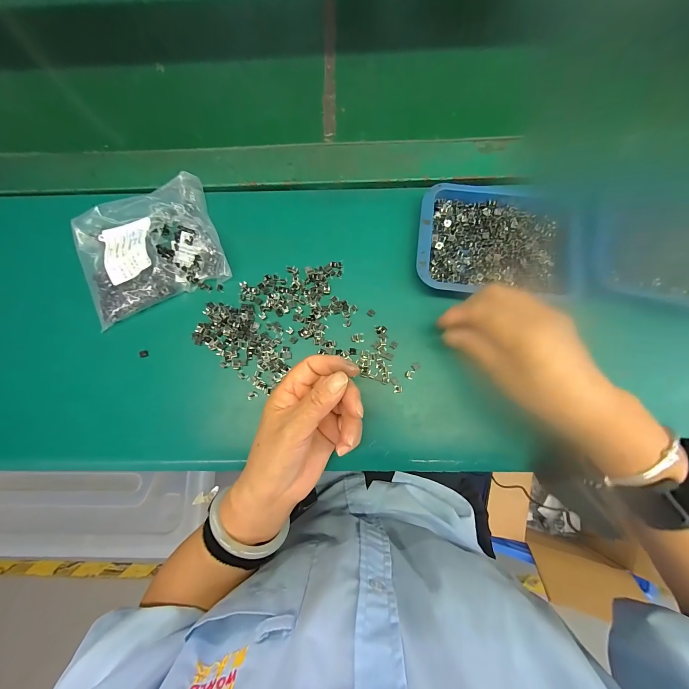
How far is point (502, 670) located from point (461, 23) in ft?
2.317

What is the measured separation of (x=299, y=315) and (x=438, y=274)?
0.149 meters

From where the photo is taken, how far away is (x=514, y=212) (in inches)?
12.23

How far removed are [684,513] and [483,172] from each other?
34.0cm

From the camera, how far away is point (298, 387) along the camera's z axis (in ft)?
0.791

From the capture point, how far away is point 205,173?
1.118 feet

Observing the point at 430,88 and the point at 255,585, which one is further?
the point at 430,88

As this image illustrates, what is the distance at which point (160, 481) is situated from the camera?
60.3 cm

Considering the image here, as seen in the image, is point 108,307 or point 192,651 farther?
point 108,307

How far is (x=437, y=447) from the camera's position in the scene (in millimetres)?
282

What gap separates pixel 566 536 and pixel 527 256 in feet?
3.182

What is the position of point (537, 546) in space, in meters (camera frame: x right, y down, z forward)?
(0.537, 0.561, 0.819)

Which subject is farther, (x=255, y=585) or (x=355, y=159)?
(x=355, y=159)

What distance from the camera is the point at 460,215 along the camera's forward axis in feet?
1.018

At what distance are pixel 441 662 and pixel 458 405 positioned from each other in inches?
7.04

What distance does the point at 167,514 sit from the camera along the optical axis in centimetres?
60.6

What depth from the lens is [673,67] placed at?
0.619 m

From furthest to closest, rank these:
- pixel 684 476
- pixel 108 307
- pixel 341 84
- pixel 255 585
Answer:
pixel 341 84 → pixel 108 307 → pixel 255 585 → pixel 684 476

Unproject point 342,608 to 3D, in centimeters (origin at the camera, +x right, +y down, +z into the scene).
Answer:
(-0.1, 17.7, 19.8)

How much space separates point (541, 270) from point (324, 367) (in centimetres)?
24.5

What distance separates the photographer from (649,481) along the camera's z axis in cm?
19.6

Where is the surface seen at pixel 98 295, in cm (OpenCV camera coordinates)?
(-25.7, -5.1, 30.7)

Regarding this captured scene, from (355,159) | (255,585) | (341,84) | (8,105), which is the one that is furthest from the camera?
(8,105)
